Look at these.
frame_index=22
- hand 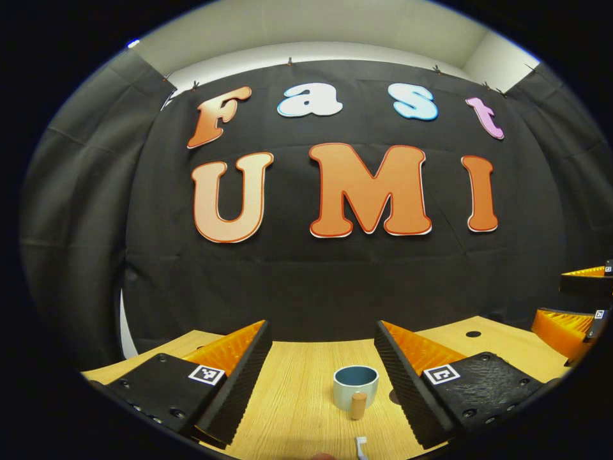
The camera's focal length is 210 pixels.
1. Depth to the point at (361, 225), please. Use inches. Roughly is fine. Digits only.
24
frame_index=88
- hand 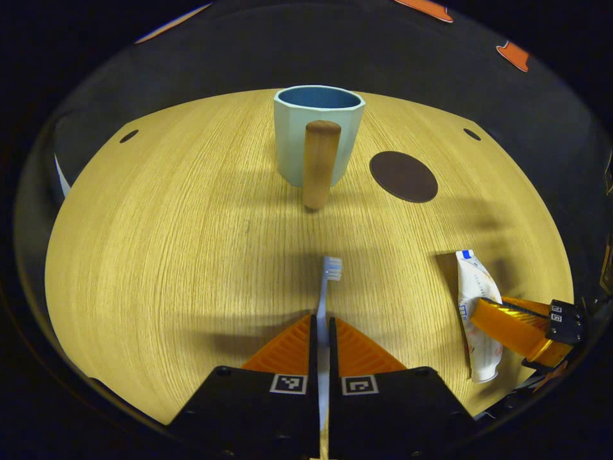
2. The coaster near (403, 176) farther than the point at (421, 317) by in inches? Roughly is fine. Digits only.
3
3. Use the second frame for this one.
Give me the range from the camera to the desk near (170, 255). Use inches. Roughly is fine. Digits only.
7
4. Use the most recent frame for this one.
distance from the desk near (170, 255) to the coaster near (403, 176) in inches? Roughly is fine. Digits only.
12
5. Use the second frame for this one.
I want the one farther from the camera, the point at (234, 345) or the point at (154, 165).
point at (154, 165)
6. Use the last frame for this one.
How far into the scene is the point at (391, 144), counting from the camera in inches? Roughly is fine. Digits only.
11
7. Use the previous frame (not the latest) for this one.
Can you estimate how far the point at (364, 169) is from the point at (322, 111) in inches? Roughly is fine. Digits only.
12
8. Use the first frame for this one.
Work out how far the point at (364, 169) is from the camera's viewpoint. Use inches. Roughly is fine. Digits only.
24
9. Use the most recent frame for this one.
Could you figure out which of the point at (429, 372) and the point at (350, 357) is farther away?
point at (350, 357)
